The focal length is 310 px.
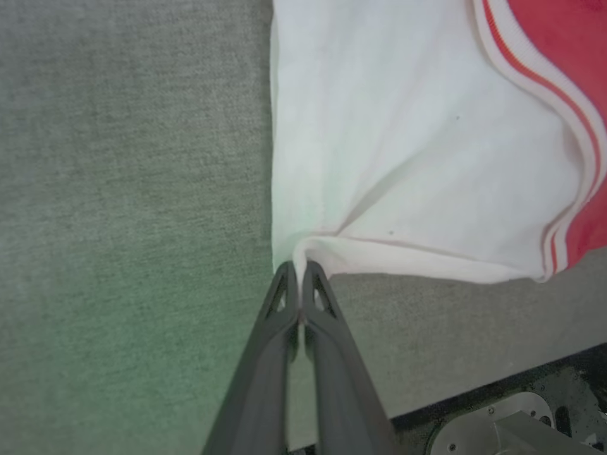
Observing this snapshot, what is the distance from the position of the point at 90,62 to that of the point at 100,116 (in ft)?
0.051

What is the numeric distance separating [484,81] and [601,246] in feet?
0.318

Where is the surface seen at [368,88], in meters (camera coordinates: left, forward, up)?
(-0.020, 0.096, 0.044)

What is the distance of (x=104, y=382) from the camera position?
0.096 meters

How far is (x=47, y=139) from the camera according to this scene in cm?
8.6

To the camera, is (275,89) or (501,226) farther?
(501,226)

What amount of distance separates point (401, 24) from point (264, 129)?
0.179ft

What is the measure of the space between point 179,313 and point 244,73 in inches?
2.99

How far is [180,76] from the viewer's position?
89 mm

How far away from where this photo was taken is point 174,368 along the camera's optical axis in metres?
0.099

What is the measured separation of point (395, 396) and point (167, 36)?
0.153 meters

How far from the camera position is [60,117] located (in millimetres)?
86

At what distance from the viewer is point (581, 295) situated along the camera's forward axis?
13.8cm

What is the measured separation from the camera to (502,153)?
0.359 feet

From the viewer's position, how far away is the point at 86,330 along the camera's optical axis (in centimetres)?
9.4

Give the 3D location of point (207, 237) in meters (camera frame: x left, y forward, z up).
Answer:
(0.029, 0.095, -0.003)

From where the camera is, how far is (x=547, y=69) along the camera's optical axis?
0.106 metres

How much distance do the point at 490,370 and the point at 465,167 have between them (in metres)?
0.093

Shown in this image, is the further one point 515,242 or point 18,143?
point 515,242

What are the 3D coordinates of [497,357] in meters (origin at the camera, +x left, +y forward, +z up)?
(-0.086, 0.135, -0.057)

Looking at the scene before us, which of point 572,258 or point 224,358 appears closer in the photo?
point 224,358
